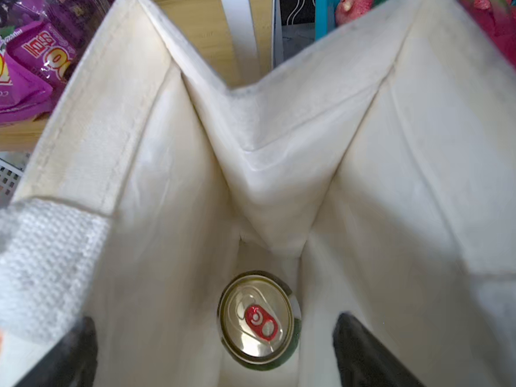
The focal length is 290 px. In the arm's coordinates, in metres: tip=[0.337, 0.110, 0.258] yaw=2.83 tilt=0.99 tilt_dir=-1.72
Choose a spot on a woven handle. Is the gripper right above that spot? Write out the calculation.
Woven handle: at (33, 265)
Where the gripper would land: (257, 335)
Error right in the picture ≈ -0.047 m
Error up in the picture ≈ 0.016 m
Picture right, in the arm's axes = (cos(yaw), sin(yaw)) = (cos(2.83), sin(2.83)) = (-0.952, 0.307)
Picture up, in the arm's axes = (-sin(yaw), cos(yaw)) = (-0.307, -0.952)
Move = error right × picture right + error up × picture up = -0.047 × (-0.952, 0.307) + 0.016 × (-0.307, -0.952) = (0.040, -0.030) m
Goal = tip + move = (0.337, 0.110) + (0.040, -0.030) = (0.377, 0.080) m
Length of the move = √(0.040² + (-0.030)²) = 0.050 m
Lined up (within 0.02 m)? 0.050 ≥ 0.02, so no
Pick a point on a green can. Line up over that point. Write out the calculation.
Green can: at (257, 320)
Where the gripper would land: (257, 335)
Error right in the picture ≈ 0.000 m
Error up in the picture ≈ 0.009 m
Picture right, in the arm's axes = (cos(yaw), sin(yaw)) = (cos(2.83), sin(2.83)) = (-0.952, 0.307)
Picture up, in the arm's axes = (-sin(yaw), cos(yaw)) = (-0.307, -0.952)
Move = error right × picture right + error up × picture up = 0.000 × (-0.952, 0.307) + 0.009 × (-0.307, -0.952) = (-0.003, -0.009) m
Goal = tip + move = (0.337, 0.110) + (-0.003, -0.009) = (0.334, 0.101) m
Length of the move = √((-0.003)² + (-0.009)²) = 0.009 m
Lined up already (within 0.02 m)? 0.009 < 0.02, so yes
